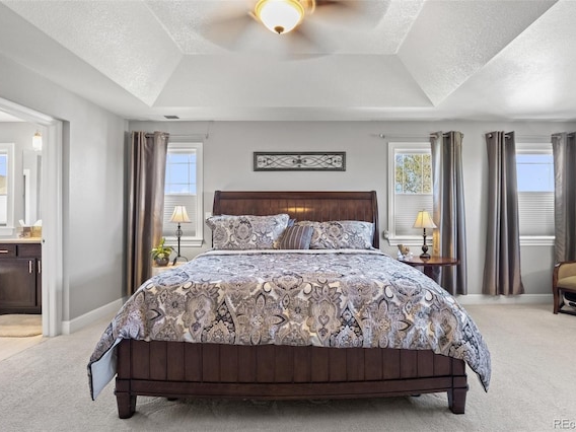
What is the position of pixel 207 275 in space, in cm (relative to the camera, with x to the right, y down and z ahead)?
(-52, 38, 226)

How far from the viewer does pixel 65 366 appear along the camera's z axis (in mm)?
2824

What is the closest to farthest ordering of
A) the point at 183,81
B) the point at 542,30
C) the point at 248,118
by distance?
the point at 542,30
the point at 183,81
the point at 248,118

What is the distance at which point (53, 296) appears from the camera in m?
3.58

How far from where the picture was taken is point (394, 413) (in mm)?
2123

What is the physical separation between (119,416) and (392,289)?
1.80 meters

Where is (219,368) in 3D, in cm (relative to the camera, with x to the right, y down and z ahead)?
(-41, 91, 208)

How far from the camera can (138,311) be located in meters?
2.06

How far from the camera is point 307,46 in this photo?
11.1 feet

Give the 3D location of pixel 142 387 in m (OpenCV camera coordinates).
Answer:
(-0.86, 1.02, 2.08)

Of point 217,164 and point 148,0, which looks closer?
point 148,0

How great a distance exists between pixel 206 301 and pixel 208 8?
230 centimetres

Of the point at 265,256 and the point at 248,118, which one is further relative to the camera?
the point at 248,118

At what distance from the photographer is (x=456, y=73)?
10.6 feet

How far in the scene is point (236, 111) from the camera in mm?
4188

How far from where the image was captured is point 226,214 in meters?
4.50

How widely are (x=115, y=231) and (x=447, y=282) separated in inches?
171

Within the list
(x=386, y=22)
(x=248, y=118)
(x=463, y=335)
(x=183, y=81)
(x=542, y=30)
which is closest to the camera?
(x=463, y=335)

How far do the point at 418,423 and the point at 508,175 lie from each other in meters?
3.74

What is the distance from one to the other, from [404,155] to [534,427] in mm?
3461

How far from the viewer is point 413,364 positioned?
81.6 inches

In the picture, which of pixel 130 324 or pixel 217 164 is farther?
pixel 217 164

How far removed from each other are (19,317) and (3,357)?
134 cm
